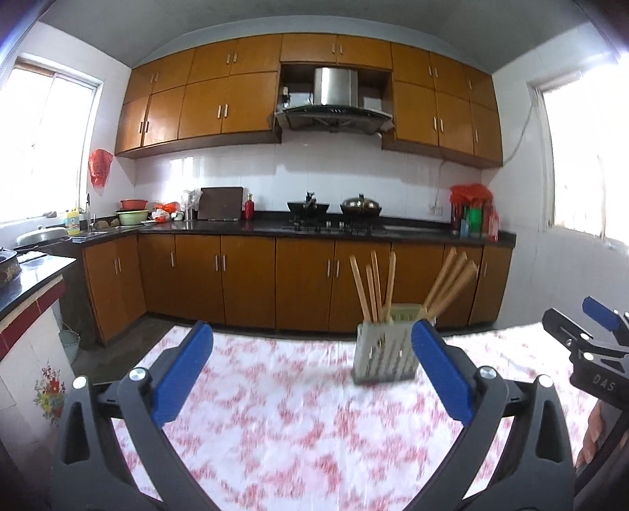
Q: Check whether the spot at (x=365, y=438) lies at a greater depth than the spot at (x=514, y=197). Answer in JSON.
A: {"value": false}
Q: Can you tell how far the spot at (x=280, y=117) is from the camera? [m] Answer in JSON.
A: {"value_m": 1.52}
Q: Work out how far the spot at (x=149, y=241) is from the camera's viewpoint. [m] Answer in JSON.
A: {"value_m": 1.49}
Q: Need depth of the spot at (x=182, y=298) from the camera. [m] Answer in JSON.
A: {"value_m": 1.58}
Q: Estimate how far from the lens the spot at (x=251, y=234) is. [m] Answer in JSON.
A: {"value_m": 1.48}
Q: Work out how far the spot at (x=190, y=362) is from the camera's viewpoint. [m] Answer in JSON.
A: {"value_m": 0.09}
